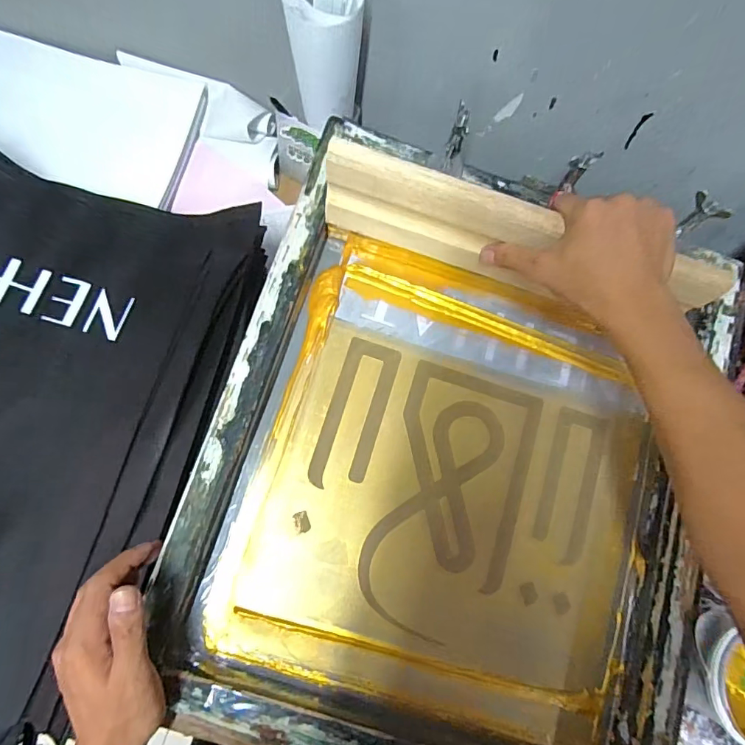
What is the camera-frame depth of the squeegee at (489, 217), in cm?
40.6
